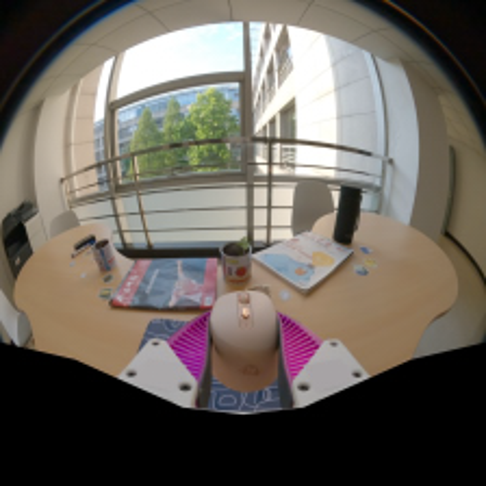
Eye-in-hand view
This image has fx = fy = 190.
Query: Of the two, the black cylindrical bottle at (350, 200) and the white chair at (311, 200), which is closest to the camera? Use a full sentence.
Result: Of the black cylindrical bottle at (350, 200) and the white chair at (311, 200), the camera is closer to the black cylindrical bottle.
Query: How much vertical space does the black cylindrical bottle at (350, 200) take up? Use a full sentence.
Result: The black cylindrical bottle at (350, 200) rises 0.190 meters from the table.
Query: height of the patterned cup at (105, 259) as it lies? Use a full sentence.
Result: The patterned cup at (105, 259) rises 0.078 meters from the table.
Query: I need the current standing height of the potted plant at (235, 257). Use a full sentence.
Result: As it sits, the potted plant at (235, 257) is 0.090 meters tall.
